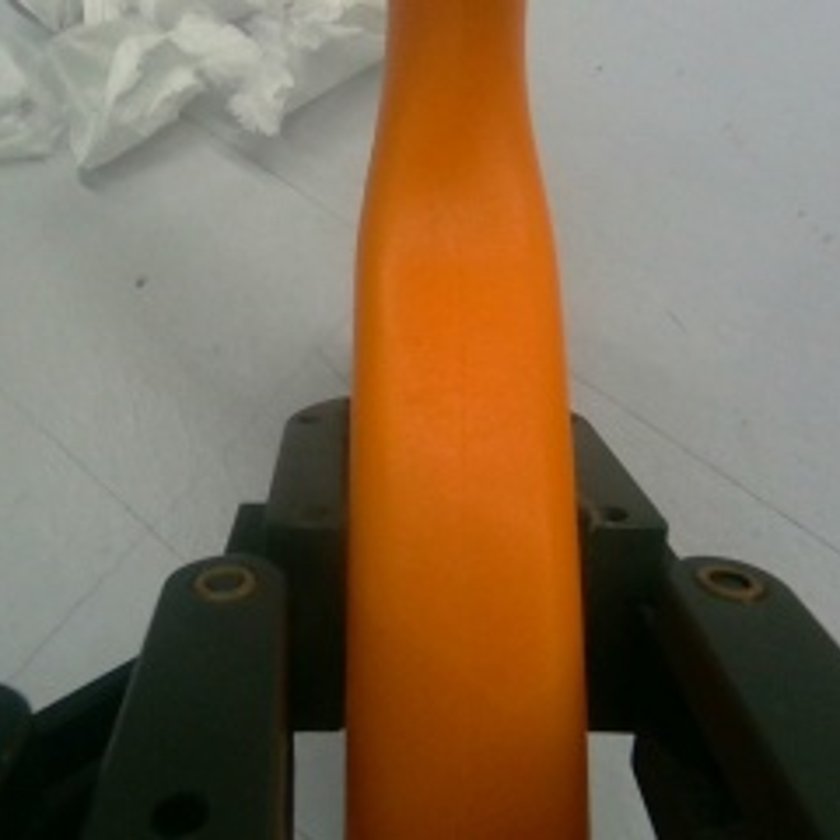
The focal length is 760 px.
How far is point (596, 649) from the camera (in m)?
0.078
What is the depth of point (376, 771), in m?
0.069
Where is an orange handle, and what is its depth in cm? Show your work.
Pixel: (463, 568)
Endpoints: (355, 420), (568, 420)
Apparent size = 568 - 355 = 213 px
Actual size: about 2.2 cm
Distance from the camera = focal length * actual size / apparent size = 760 * 2.2 / 213 = 7.8 cm
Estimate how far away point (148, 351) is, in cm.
19.4
